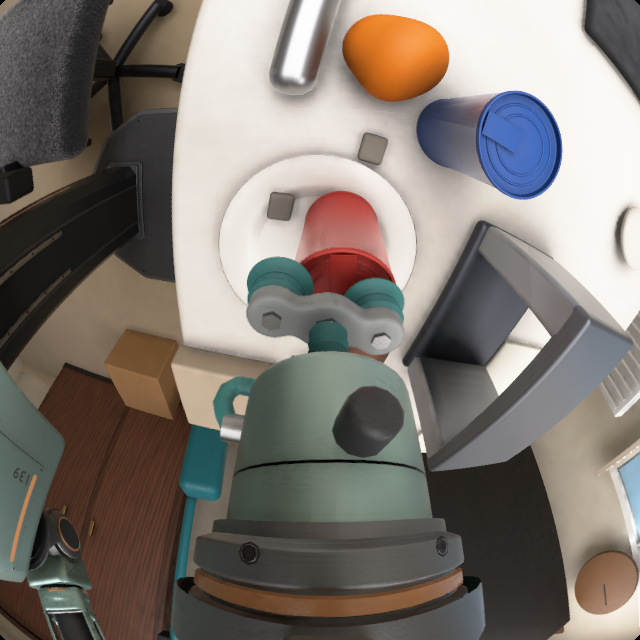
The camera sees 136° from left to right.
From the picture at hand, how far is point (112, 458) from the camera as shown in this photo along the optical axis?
3.958ft

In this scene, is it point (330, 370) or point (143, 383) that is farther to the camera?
point (143, 383)

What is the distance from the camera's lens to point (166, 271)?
775mm

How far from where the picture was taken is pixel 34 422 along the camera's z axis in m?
0.181

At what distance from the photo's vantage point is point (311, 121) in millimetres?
169

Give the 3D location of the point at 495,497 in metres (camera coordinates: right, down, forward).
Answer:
(1.202, 1.216, 1.294)

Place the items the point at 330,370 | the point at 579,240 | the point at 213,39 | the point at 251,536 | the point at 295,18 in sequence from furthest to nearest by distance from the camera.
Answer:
the point at 579,240
the point at 213,39
the point at 295,18
the point at 330,370
the point at 251,536

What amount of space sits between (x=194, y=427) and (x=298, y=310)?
4.496 feet

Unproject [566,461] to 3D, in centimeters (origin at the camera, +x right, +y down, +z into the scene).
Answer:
(220.0, 126.3, 145.2)

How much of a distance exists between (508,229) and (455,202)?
7.1 cm

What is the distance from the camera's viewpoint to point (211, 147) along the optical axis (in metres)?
0.179

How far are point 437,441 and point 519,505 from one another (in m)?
2.065

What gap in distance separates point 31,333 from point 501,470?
2.477 m

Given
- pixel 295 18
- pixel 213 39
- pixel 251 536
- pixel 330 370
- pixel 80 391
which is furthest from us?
pixel 80 391

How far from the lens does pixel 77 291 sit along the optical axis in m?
1.112

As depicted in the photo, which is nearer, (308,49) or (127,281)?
(308,49)

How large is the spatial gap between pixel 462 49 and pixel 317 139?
0.152m

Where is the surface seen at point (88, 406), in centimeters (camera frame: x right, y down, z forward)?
(-168.2, 62.8, 138.4)

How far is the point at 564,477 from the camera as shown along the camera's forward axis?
1402 millimetres

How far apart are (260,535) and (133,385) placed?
152.7cm

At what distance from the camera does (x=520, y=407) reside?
14.8 cm

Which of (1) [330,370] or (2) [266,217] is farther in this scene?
(2) [266,217]

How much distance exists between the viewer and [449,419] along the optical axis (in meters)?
0.240
